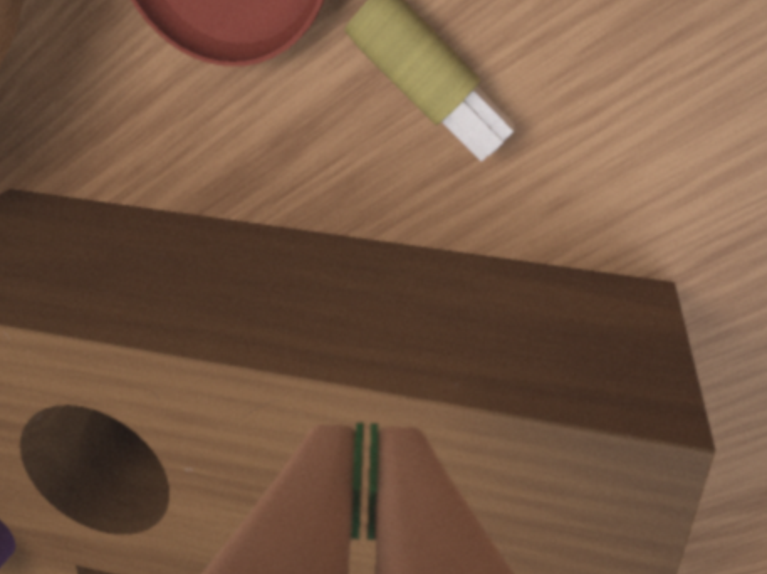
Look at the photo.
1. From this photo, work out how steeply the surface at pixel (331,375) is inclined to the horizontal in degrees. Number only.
89
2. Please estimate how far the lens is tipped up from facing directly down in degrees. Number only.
30
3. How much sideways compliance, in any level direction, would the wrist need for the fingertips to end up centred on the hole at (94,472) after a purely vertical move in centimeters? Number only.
9.6
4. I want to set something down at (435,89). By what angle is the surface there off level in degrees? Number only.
0
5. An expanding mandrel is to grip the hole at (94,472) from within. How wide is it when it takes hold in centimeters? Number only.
4.1
